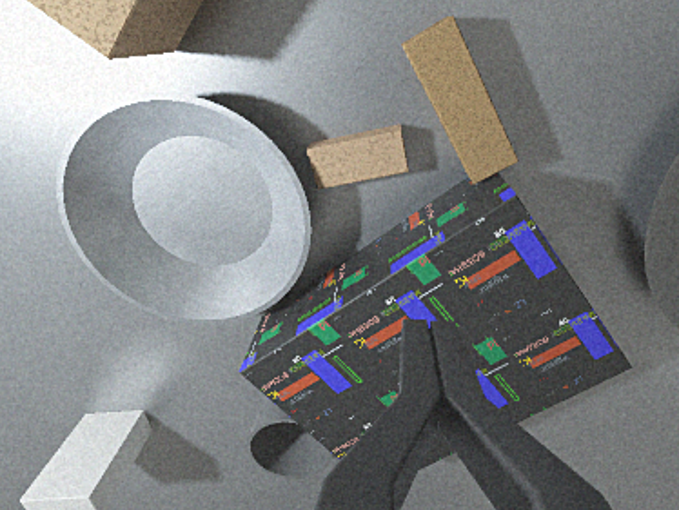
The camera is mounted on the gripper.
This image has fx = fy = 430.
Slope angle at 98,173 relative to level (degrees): 47
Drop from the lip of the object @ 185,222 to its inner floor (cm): 2.7
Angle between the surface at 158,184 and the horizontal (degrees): 0
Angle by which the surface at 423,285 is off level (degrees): 0
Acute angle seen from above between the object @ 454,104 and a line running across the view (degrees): 58
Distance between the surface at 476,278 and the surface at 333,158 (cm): 10.4
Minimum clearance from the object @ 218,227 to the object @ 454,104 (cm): 8.3
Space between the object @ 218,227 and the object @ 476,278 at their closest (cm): 1.4
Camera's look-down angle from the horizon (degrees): 61
